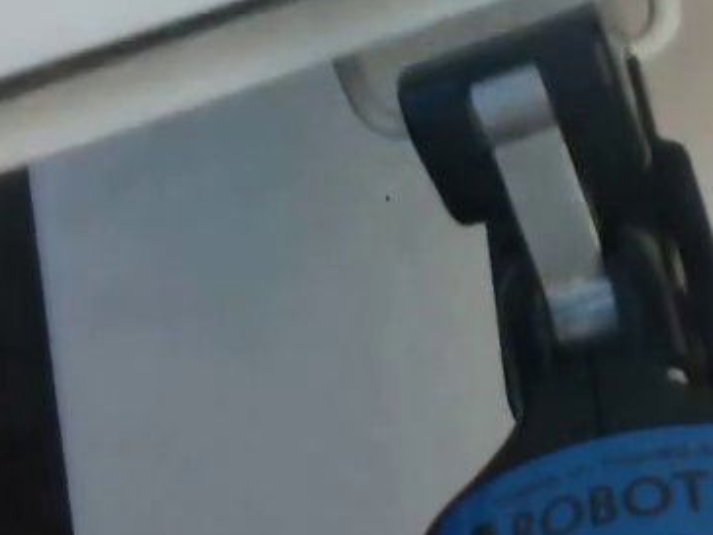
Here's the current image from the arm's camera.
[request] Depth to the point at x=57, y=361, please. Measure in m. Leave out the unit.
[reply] 0.625
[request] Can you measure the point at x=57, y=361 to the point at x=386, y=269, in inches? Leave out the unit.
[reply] 7.1
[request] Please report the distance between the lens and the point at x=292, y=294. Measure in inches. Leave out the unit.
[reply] 23.1
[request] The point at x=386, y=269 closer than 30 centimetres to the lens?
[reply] No
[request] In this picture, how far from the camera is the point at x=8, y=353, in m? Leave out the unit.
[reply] 1.593
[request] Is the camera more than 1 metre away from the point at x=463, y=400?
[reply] No
